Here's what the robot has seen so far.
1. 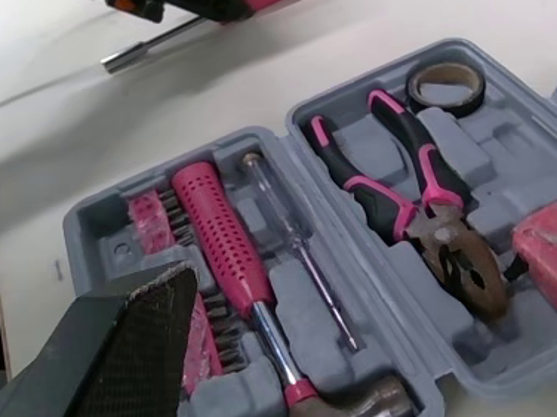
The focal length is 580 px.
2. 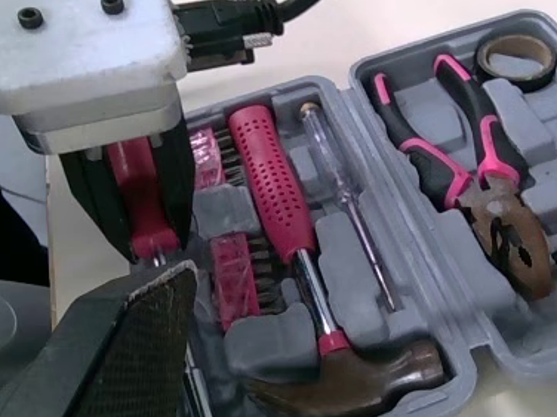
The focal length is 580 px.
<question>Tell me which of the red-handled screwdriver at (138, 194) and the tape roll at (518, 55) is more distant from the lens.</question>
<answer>tape roll</answer>
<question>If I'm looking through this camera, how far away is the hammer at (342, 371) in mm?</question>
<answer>210</answer>
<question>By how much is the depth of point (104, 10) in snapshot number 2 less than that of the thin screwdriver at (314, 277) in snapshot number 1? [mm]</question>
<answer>93</answer>
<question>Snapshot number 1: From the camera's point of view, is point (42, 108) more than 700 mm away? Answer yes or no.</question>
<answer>No.</answer>
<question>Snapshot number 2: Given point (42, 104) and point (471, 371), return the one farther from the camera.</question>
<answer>point (471, 371)</answer>
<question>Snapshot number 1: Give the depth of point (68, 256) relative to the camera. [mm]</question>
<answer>303</answer>
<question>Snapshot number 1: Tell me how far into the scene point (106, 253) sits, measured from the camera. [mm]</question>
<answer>314</answer>
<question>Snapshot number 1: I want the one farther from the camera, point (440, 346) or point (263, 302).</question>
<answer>point (263, 302)</answer>
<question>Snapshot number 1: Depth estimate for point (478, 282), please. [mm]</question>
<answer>233</answer>
